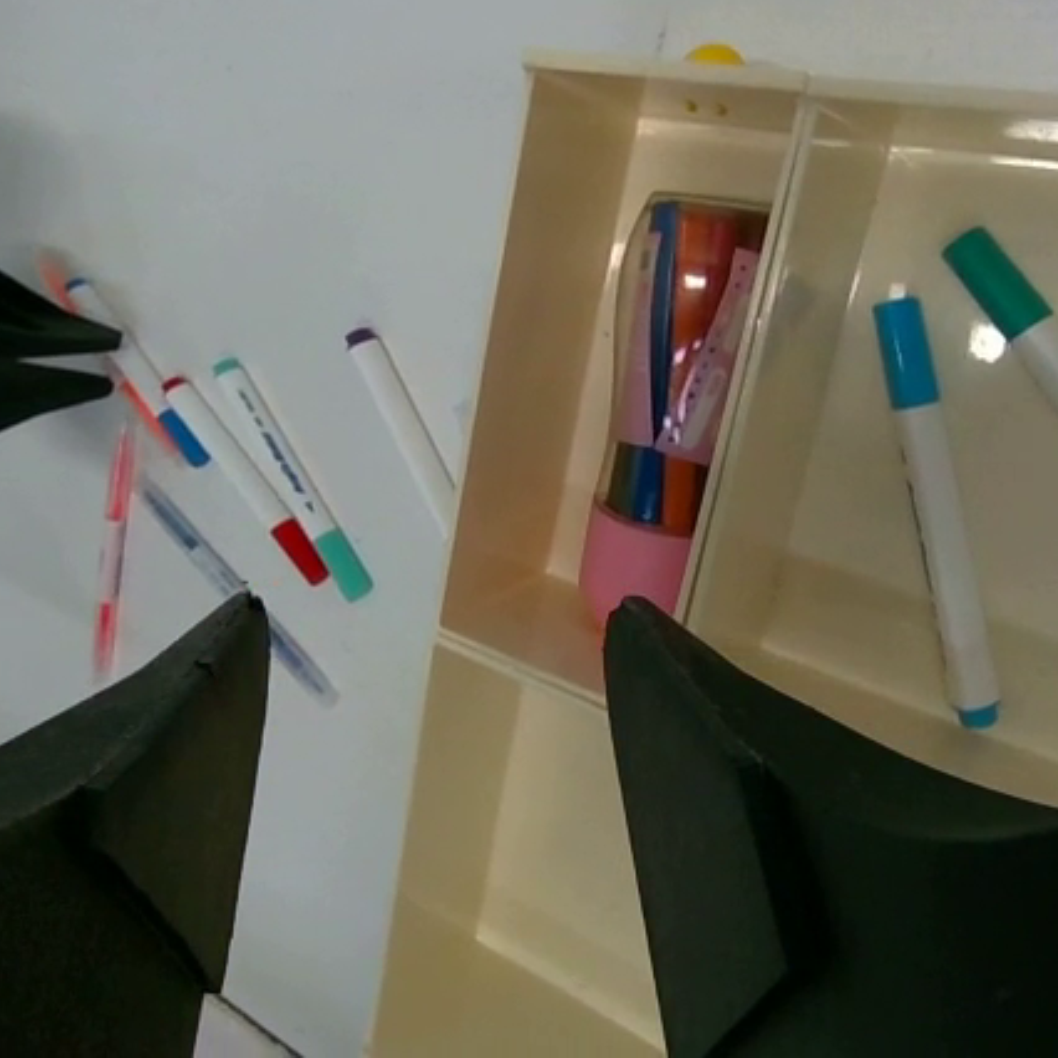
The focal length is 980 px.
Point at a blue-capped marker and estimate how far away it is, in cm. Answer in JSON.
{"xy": [897, 319], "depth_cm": 26.8}
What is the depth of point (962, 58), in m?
0.258
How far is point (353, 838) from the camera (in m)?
0.441
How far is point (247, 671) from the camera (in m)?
0.131
